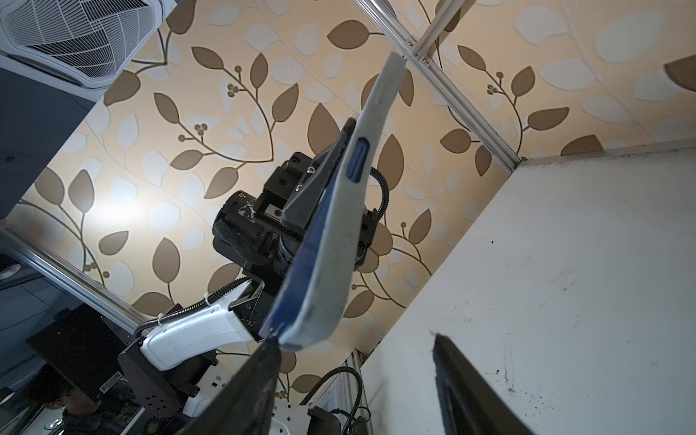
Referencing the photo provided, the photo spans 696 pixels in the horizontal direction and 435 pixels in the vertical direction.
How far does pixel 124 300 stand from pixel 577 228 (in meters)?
1.06

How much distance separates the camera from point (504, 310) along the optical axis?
443 millimetres

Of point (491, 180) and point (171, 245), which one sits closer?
point (171, 245)

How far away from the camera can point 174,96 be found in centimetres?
62.5

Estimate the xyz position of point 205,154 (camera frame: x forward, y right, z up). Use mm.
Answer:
(651, -397, 147)

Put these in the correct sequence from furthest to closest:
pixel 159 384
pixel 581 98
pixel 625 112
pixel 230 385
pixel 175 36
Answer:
pixel 175 36
pixel 581 98
pixel 625 112
pixel 159 384
pixel 230 385

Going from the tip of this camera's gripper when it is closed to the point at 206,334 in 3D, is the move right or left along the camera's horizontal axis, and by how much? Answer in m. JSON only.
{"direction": "left", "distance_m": 0.204}

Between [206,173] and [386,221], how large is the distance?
0.52 m

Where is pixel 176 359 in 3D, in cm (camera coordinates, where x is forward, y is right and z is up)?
(35.4, -25.8, -19.8)

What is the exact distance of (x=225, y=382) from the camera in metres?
0.40

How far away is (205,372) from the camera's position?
1.295 feet

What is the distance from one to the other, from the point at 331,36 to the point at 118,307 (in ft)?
2.93

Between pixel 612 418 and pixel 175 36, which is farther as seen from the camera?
pixel 175 36

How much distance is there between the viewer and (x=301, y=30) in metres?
0.66

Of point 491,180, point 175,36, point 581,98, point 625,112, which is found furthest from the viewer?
point 491,180

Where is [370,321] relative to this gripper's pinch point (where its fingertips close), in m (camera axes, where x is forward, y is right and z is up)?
(0.659, 0.052, -0.263)

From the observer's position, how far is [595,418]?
0.888 ft

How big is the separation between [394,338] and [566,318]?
0.39m

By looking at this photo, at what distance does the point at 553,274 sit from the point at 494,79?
16.80 inches

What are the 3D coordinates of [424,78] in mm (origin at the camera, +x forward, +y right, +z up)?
(707, 205, 364)

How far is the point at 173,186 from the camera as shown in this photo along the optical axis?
64.7 centimetres

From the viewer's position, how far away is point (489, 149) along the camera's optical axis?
749 mm

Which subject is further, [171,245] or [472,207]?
[472,207]

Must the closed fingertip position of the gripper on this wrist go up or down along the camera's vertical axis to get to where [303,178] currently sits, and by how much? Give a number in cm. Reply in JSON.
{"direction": "up", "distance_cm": 8.0}

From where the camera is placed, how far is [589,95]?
0.46 metres

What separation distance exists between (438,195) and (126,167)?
2.816 feet

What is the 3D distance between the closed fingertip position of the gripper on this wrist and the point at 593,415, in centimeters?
36.1
